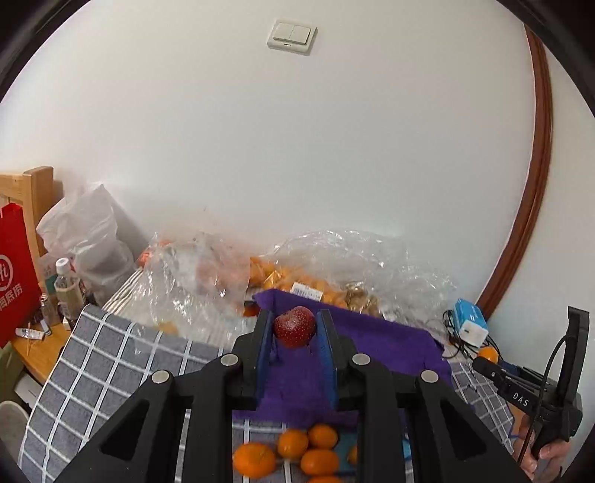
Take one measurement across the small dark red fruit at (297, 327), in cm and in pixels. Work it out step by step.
Physical size ≈ 2.3 cm
Edges: (276, 338), (315, 319)
Size in pixels = sqrt((315 - 276)^2 + (338 - 319)^2) = 43 px
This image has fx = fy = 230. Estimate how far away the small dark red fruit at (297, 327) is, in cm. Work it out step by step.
Distance from the camera = focal length * physical size / size in pixels = 230 * 2.3 / 43 = 12.3 cm
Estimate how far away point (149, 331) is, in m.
0.245
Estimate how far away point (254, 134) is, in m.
0.402
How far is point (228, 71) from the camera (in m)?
0.339
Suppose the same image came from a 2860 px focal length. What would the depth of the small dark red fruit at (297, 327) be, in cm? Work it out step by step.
Distance from the camera = focal length * physical size / size in pixels = 2860 * 2.3 / 43 = 153.0 cm
